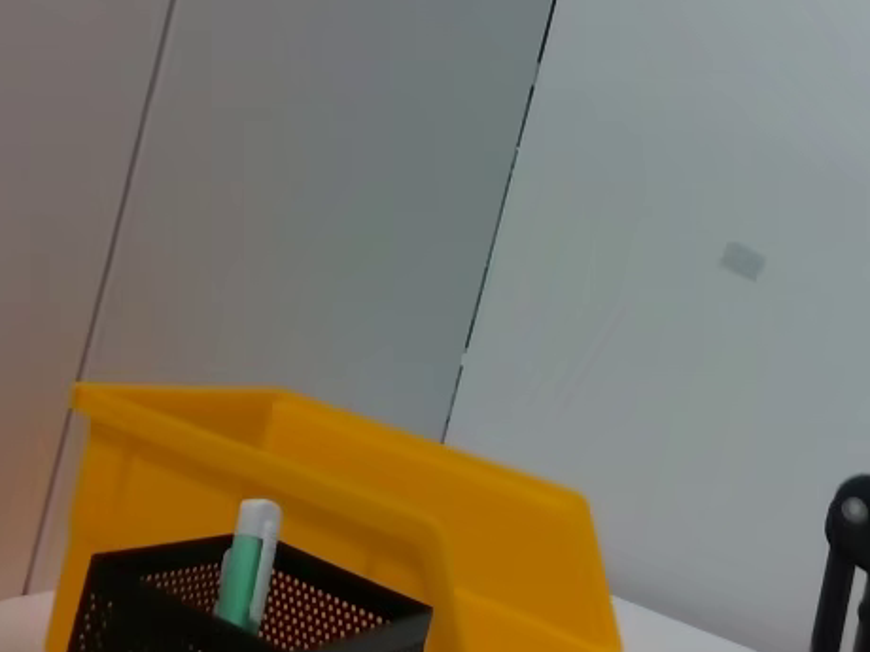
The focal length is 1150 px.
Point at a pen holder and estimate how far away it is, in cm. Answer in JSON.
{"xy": [335, 651], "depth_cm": 29.9}
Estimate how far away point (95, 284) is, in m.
0.561
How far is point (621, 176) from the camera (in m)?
0.922
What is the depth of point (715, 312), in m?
0.886
